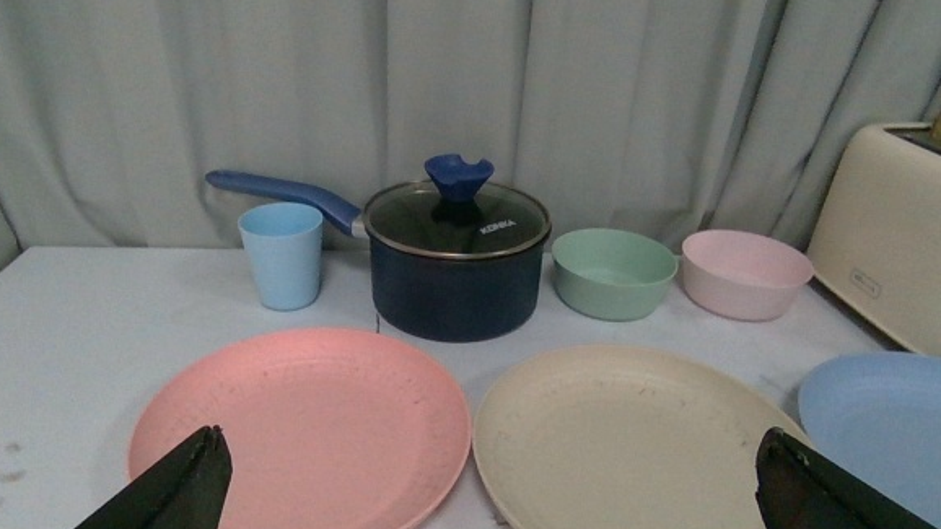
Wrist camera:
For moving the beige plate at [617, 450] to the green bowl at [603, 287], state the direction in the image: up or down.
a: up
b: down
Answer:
a: up
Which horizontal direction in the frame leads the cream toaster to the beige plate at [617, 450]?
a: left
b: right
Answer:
a: left
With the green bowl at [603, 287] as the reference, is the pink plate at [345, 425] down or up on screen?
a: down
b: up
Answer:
a: down
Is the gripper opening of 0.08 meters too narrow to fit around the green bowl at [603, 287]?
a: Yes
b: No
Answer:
a: Yes
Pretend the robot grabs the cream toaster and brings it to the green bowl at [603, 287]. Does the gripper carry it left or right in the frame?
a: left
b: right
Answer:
a: left
